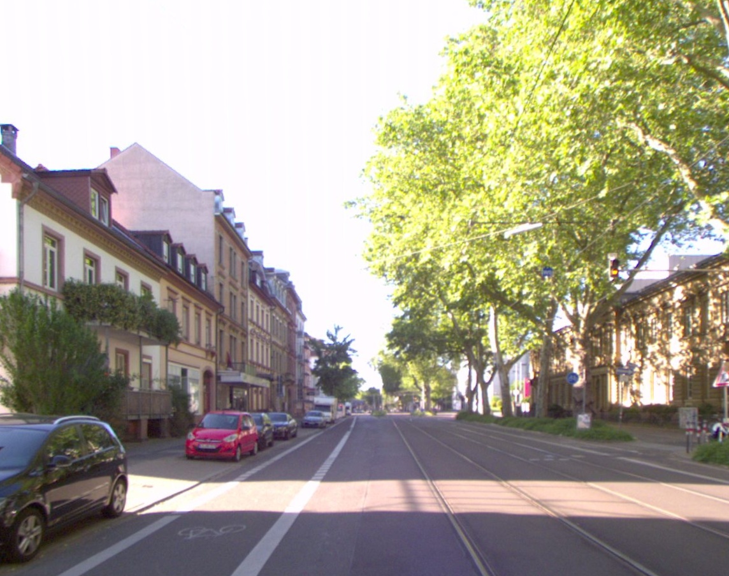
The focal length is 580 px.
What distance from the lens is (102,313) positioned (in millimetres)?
19866

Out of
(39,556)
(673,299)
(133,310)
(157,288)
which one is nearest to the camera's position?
(39,556)

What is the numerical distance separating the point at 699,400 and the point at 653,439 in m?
13.9

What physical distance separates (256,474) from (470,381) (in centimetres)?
5704

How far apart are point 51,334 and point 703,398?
1500 inches

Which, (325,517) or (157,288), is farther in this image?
(157,288)

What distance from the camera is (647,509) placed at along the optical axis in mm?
8626

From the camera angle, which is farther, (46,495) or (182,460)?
(182,460)

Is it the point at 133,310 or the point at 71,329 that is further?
the point at 133,310

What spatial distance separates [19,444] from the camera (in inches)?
279

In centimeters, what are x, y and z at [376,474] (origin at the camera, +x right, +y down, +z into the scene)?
(31, 456, 1362)

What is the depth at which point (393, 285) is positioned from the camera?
1518 inches

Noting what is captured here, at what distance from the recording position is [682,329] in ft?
135

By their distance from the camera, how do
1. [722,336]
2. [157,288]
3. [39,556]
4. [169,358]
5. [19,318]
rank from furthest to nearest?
[722,336]
[157,288]
[169,358]
[19,318]
[39,556]

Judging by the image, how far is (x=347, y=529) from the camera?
741 cm

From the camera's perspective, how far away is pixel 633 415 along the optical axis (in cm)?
4320

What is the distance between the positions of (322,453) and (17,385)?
388 inches

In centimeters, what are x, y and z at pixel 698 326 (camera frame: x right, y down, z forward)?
(2262, 273, 3927)

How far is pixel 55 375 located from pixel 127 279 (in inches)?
378

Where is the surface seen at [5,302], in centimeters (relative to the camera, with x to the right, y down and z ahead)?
(-1028, 51, 1707)

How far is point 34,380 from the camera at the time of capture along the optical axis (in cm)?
1634

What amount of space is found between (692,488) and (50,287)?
19.6 metres

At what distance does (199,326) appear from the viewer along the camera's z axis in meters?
35.9
